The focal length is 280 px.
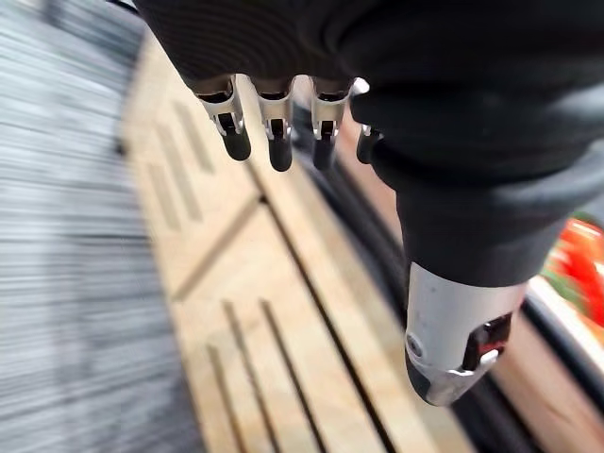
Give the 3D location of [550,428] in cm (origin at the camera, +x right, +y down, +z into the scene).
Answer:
(14.0, 11.3, 16.3)

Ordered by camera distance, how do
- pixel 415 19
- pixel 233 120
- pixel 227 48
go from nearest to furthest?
1. pixel 415 19
2. pixel 227 48
3. pixel 233 120

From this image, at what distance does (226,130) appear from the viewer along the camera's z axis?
14.3 centimetres

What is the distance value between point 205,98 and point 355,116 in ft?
0.266

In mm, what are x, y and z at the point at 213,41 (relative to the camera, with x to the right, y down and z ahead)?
(-23, -45, 67)

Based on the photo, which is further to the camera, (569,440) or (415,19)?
(569,440)

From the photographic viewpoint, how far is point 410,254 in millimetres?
75

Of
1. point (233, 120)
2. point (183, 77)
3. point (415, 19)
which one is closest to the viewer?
point (415, 19)

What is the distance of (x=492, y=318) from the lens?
68mm

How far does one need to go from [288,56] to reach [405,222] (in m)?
0.048

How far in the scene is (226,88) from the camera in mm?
110

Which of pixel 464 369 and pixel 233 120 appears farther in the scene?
pixel 233 120

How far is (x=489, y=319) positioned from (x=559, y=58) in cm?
5.5

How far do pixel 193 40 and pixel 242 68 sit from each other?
12 mm

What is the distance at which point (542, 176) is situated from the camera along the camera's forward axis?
0.050m

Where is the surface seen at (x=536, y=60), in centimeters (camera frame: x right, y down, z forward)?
(2.9, -2.2, 3.6)

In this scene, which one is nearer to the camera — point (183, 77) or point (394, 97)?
point (394, 97)

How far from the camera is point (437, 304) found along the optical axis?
0.073 meters

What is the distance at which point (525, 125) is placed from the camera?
4.3cm

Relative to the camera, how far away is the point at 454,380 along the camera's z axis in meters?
0.083

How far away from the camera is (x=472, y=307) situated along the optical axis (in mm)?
68

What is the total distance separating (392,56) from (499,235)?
0.128ft
